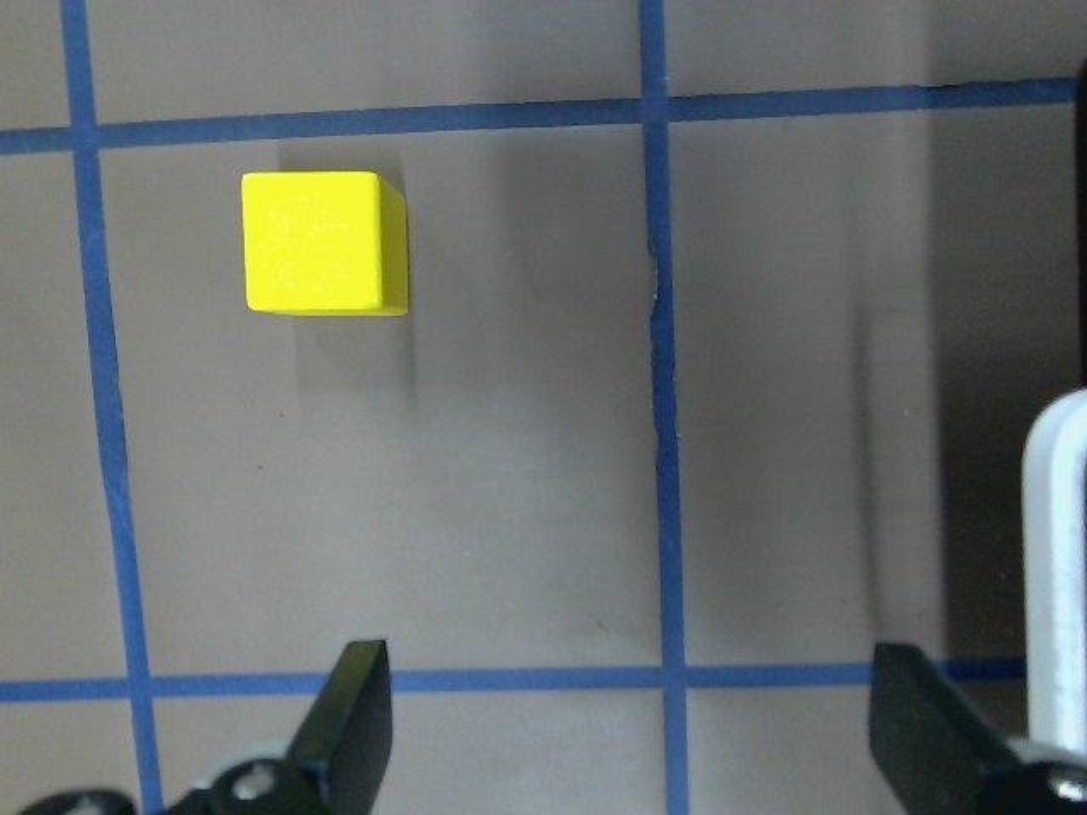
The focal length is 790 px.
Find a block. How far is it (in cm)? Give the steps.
Location: (326, 233)
Endpoints: (324, 172), (324, 314)
Apparent span = 314 - 172 = 142 px
Real span ≈ 5.0 cm
Depth = focal length × real span / apparent span = 790 × 5.0 / 142 = 27.8 cm
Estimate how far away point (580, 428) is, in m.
0.335
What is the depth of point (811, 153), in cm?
32.3
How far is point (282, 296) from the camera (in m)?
0.284
